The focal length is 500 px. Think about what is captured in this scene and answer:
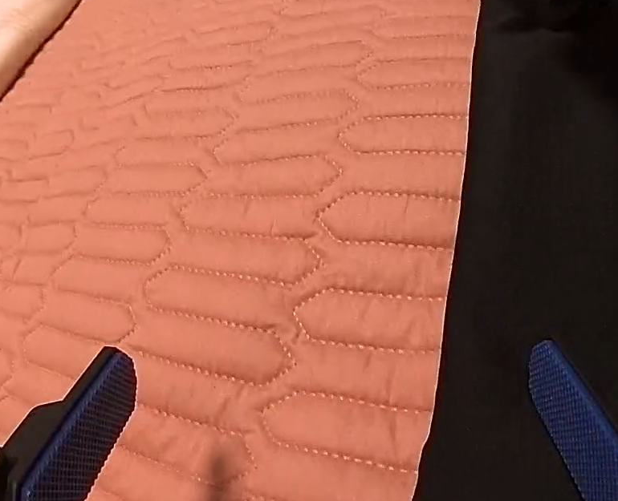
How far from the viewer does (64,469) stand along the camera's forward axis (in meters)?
0.078

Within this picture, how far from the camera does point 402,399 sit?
13.4 cm

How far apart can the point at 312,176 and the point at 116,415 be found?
12.0 centimetres

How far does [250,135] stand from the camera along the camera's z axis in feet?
0.722

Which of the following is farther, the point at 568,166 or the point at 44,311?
the point at 44,311

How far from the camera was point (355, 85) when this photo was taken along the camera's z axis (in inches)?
8.45

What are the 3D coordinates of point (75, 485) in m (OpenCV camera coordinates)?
(-0.044, 0.045, 0.081)

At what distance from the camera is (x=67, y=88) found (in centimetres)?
33.7

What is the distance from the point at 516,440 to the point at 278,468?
0.218 feet

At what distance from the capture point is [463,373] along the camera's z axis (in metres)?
0.129

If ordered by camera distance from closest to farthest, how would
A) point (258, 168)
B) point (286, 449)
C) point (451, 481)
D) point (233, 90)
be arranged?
1. point (451, 481)
2. point (286, 449)
3. point (258, 168)
4. point (233, 90)

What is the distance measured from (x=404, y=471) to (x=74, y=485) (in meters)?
0.083

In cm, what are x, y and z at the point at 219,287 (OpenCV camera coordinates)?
(-3.2, 1.3, 17.9)

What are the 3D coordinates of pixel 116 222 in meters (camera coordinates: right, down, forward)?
(-0.089, -0.012, 0.221)

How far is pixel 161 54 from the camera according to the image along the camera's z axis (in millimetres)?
302

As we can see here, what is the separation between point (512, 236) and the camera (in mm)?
144

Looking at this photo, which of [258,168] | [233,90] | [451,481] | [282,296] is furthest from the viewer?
[233,90]

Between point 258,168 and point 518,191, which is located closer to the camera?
point 518,191

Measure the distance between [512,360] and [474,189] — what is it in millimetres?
60

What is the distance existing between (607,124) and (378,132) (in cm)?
8.9

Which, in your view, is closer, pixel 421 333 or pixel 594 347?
pixel 594 347

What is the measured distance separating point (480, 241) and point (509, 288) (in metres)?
0.019

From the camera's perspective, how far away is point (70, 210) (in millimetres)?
241
